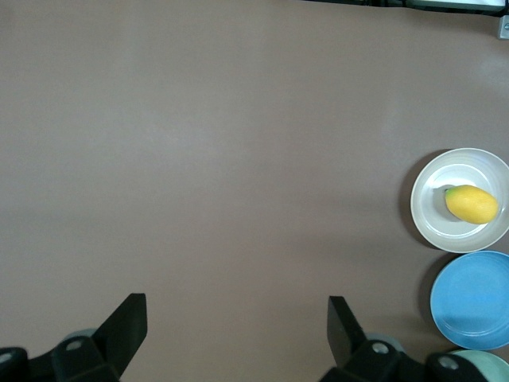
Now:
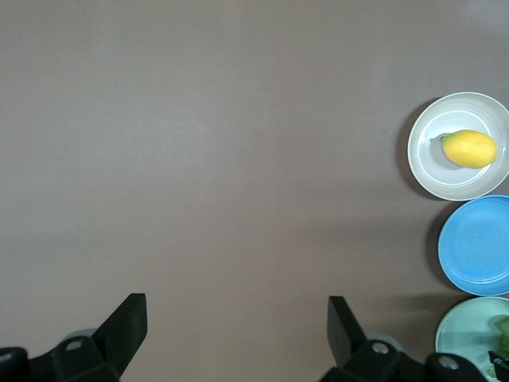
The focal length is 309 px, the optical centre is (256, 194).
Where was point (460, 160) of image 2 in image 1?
[461, 214]
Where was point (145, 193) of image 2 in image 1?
[148, 207]
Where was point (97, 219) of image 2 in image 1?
[96, 227]
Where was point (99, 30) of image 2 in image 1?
[123, 43]
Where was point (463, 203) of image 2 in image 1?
[459, 255]
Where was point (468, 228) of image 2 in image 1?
[462, 279]
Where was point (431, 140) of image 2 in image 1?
[434, 190]
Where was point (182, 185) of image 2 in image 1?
[185, 204]
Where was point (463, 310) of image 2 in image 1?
hidden
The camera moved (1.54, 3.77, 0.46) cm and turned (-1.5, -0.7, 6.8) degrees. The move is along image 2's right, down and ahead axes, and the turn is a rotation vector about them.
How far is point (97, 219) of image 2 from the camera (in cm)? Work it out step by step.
Match in image 1: (96, 227)
Lens distortion: small
Corrected for the turn = (96, 227) rotated by (1.5, 0.7, -6.8) degrees = (106, 237)
Disparity in y = 237 - 219 = 18 px
Pixels from centre = 237 - 194 = 43 px
Depth = (focal length · move down - pixels from centre · move ahead) / disparity = (309 · 3.77 - 43 · 0.46) / 18 = (1164.93 - 19.78) / 18 = 1145.15 / 18 = 63.6 cm
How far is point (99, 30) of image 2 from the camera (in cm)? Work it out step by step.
Match in image 1: (123, 43)
Lens distortion: small
Corrected for the turn = (123, 43) rotated by (1.5, 0.7, -6.8) degrees = (108, 51)
Disparity in y = 51 - 30 = 21 px
Pixels from centre = 51 - 194 = -143 px
Depth = (focal length · move down - pixels from centre · move ahead) / disparity = (309 · 3.77 - (-143) · 0.46) / 21 = (1164.93 - (-65.78)) / 21 = 1230.71 / 21 = 58.6 cm
